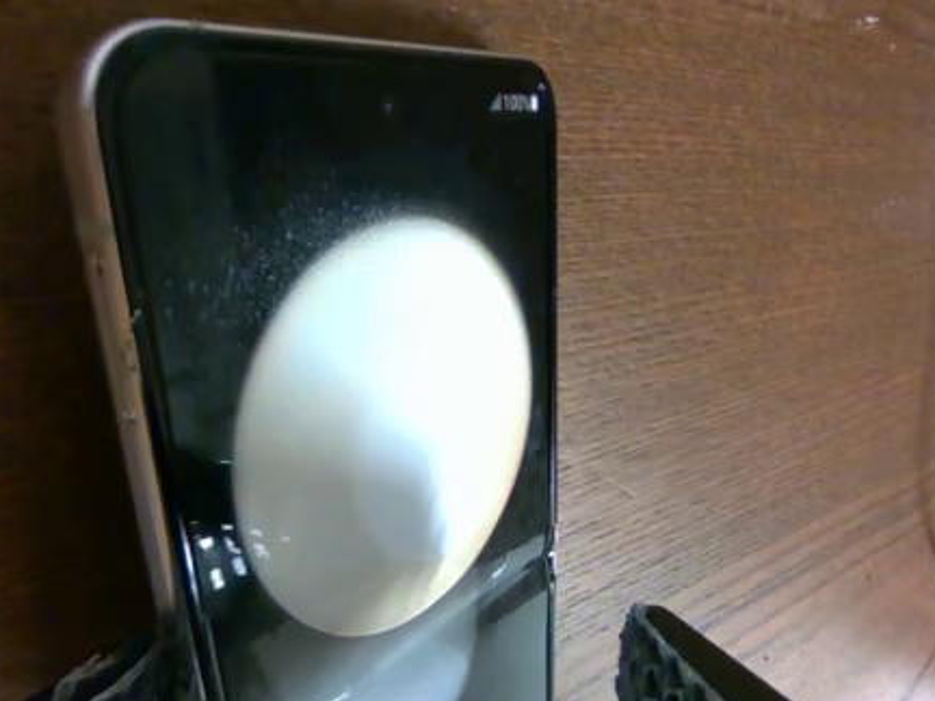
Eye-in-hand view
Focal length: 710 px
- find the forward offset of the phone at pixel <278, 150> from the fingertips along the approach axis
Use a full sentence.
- The approach-axis offset between the TCP and the phone at pixel <278, 150> is 0.8 cm.
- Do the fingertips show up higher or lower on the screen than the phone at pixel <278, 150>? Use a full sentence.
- The fingertips are lower in the image.
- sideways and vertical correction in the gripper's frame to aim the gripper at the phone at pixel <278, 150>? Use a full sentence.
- The alignment correction needed for the phone at pixel <278, 150> in the gripper's own frame is 1.5 cm left and 6.2 cm up.
